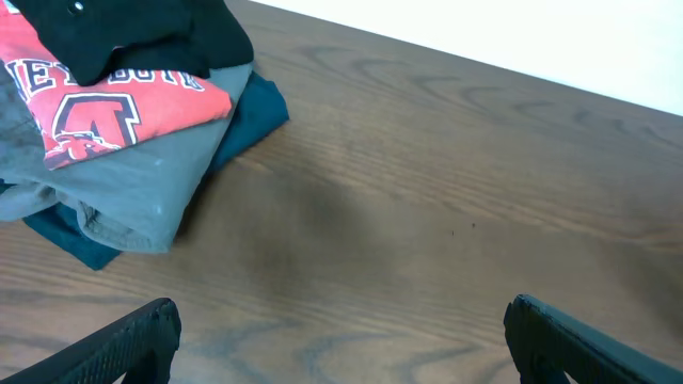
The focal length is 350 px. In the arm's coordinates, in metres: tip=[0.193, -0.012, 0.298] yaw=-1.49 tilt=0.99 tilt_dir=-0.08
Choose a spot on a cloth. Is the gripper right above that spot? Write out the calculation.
Cloth: pixel (105, 36)
Going straight down, the gripper lands at: (271, 367)
Gap right in the image ≈ -0.176 m
Gap up in the image ≈ 0.242 m
Image right, in the arm's axes = (cos(yaw), sin(yaw)) = (cos(-1.49), sin(-1.49)) = (0.081, -0.997)
Image up, in the arm's axes = (-sin(yaw), cos(yaw)) = (0.997, 0.081)
Move = gap right * image right + gap up * image up = -0.176 * (0.081, -0.997) + 0.242 * (0.997, 0.081) = (0.227, 0.195) m
Goal = tip + move = (0.193, -0.012) + (0.227, 0.195) = (0.420, 0.183) m
Length of the move = sqrt(0.227^2 + 0.195^2) = 0.299 m
Lined up (within 0.02 m)? 0.299 >= 0.02, so no
